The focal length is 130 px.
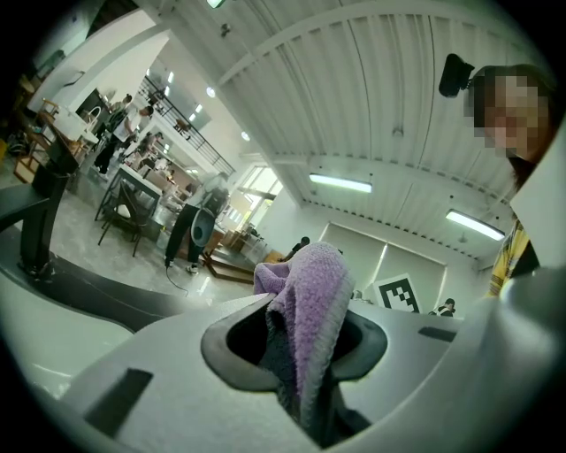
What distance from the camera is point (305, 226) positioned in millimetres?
4115

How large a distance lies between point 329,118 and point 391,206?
7.029 ft

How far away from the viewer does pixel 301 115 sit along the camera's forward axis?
1752mm

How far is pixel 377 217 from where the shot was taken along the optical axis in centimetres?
306.9

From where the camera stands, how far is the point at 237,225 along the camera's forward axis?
454.9cm

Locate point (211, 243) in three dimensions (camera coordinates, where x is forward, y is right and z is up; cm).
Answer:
(213.9, -131.5, -29.6)

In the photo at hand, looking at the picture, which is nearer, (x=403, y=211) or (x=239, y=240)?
(x=403, y=211)

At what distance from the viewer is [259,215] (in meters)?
4.769

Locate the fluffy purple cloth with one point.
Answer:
[309,302]

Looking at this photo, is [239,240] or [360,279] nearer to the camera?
[360,279]

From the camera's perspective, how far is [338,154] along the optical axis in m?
2.109

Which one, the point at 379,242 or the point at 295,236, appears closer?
the point at 379,242

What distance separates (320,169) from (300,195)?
1.546 metres

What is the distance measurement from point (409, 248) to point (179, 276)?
4610mm

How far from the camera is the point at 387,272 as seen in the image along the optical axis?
9.193 ft

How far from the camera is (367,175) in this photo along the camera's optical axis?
2.149 m

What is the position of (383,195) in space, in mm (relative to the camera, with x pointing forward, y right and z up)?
(2328, 1921, 619)

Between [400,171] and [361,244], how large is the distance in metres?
2.254
